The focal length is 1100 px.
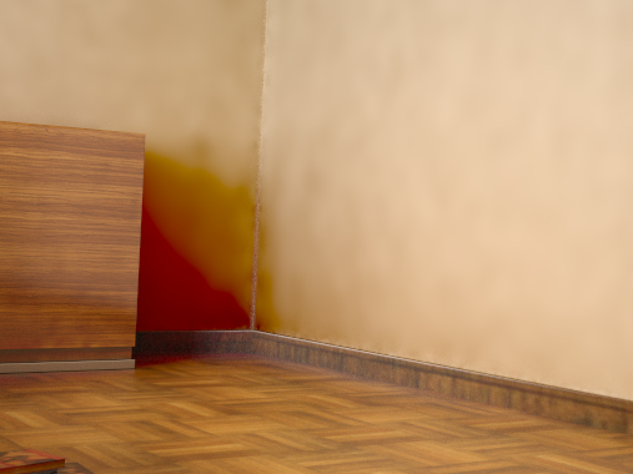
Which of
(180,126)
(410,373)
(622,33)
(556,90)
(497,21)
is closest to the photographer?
(622,33)

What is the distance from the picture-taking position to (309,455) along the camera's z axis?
275cm

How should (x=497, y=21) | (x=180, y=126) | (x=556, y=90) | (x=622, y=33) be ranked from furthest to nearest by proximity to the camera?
(x=180, y=126) > (x=497, y=21) > (x=556, y=90) > (x=622, y=33)

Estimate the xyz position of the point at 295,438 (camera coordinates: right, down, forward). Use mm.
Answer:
(-57, 532, 2966)

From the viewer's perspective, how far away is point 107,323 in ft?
13.6

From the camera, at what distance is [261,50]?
5.00 metres

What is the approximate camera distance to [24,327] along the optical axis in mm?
3953

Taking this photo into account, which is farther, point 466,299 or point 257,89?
point 257,89

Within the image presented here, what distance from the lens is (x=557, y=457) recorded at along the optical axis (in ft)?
9.47

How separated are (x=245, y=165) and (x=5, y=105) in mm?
1134

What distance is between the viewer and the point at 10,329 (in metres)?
3.92

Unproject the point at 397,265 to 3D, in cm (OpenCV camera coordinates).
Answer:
(30, 10, 418)

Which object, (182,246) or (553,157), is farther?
(182,246)

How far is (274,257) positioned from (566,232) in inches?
67.0

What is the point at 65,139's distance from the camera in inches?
158

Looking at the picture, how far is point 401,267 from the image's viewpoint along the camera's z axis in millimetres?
4158

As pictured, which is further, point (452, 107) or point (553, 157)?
point (452, 107)

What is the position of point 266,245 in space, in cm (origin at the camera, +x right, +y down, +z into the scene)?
(-22, 3, 494)

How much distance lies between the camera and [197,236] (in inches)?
191

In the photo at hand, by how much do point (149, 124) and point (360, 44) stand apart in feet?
3.22

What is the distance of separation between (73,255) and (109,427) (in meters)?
1.19

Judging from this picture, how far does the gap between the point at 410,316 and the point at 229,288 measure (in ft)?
3.64

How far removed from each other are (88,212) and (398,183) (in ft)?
3.84
